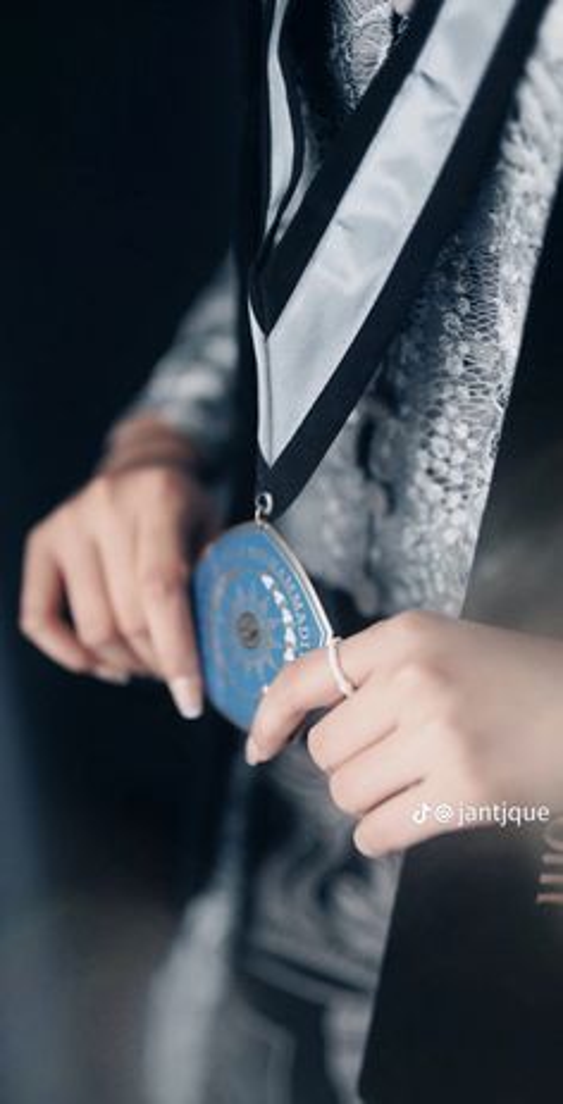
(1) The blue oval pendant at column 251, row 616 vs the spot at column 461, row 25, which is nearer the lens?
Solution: That's the spot at column 461, row 25.
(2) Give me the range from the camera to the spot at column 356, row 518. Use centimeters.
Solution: About 61.0 cm from the camera.
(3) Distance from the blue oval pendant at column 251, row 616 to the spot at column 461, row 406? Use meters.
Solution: 0.110 m
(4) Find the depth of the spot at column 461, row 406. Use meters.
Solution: Around 0.561 m.
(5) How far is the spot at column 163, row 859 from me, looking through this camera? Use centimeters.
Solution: Close to 73.5 cm.
